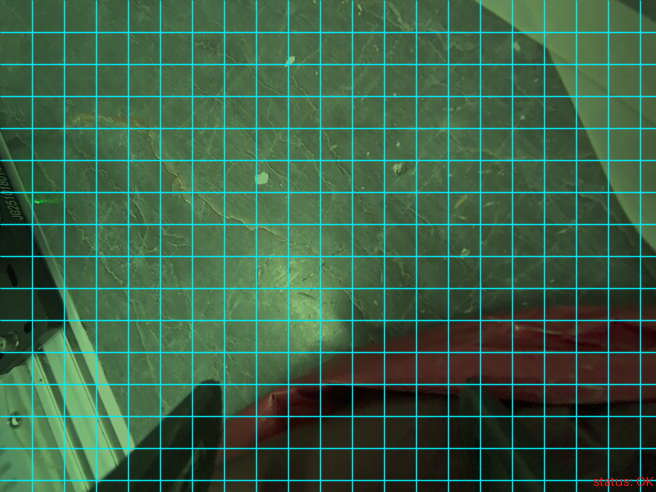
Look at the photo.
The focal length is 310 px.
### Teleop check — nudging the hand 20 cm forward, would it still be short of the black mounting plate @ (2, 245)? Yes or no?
no

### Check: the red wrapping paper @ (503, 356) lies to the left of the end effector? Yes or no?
no

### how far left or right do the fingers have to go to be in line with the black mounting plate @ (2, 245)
22.3 cm to the left

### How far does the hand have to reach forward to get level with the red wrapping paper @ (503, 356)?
approximately 0.7 cm

